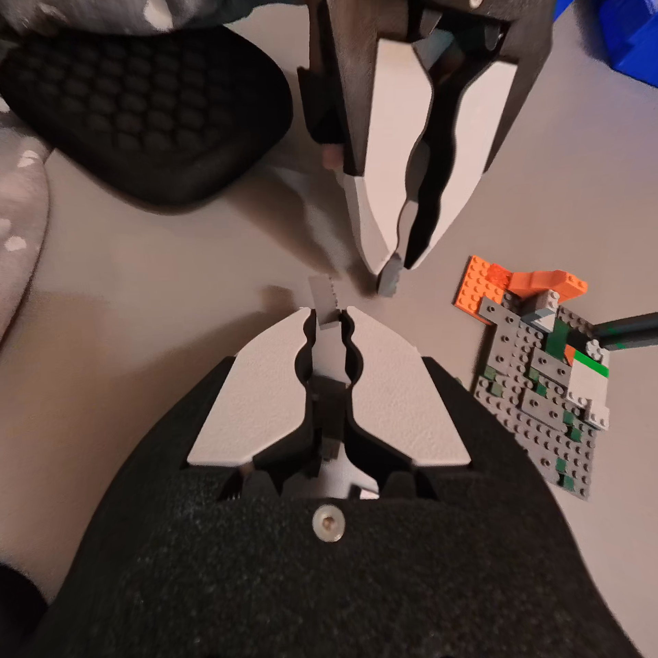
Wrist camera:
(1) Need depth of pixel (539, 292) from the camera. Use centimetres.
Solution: 19.6
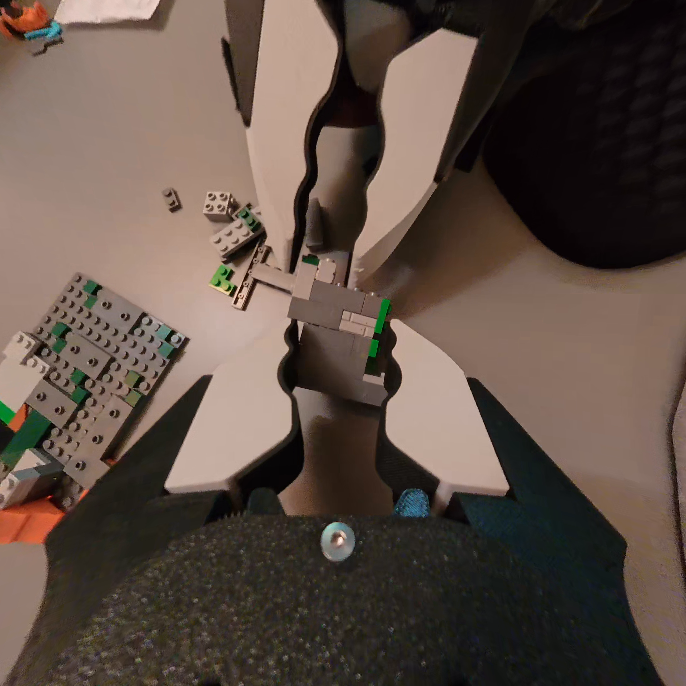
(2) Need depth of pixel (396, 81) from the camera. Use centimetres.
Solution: 9.8
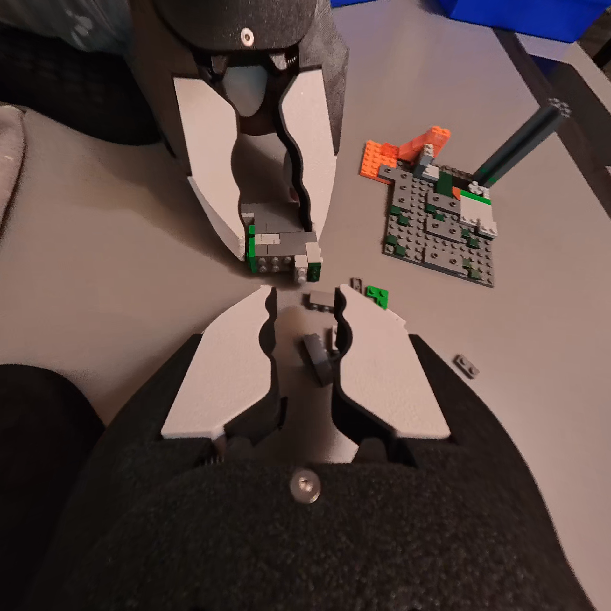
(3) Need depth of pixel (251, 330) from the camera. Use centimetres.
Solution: 9.6
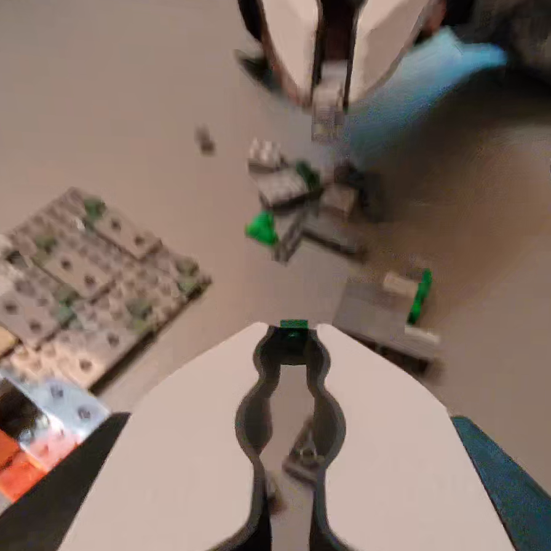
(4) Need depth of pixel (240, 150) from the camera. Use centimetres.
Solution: 31.3
